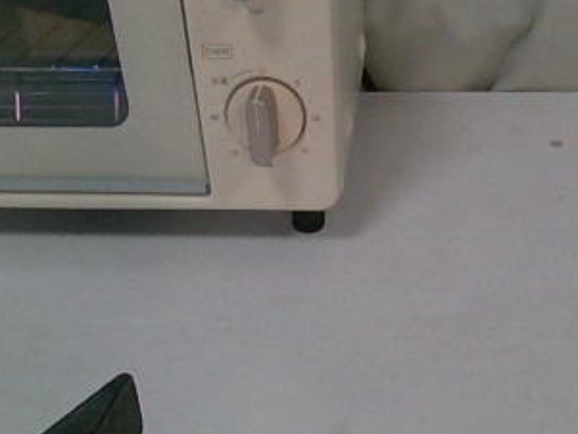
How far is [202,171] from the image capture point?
0.377 metres

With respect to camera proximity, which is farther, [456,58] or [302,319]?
[456,58]

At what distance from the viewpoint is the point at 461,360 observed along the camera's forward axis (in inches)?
12.68

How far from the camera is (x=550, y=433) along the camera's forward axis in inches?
11.16

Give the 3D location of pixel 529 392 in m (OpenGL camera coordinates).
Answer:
(0.098, -0.072, -0.303)

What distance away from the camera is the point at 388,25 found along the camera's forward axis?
1.754 ft

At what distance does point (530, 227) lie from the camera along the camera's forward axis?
405 millimetres

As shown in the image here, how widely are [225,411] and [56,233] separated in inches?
6.76

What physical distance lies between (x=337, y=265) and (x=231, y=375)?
0.089 m

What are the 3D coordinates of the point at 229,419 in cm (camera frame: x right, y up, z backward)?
(-2.3, -8.0, -30.5)

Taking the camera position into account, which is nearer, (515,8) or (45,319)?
(45,319)

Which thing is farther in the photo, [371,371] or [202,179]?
[202,179]

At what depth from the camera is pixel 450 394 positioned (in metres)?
0.306

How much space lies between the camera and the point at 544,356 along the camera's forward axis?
32.0 cm

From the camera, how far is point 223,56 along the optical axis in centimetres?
34.2

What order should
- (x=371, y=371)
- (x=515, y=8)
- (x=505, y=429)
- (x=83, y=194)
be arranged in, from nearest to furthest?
(x=505, y=429), (x=371, y=371), (x=83, y=194), (x=515, y=8)

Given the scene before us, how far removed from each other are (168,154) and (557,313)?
199mm

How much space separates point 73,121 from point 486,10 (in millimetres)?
293

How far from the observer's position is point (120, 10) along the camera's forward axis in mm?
341

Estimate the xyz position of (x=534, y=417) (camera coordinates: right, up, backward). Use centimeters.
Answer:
(9.7, -7.9, -29.1)

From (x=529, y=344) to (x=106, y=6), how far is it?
235mm

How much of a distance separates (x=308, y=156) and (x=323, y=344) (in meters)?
0.089

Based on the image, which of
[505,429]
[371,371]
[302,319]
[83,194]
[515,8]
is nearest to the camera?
[505,429]
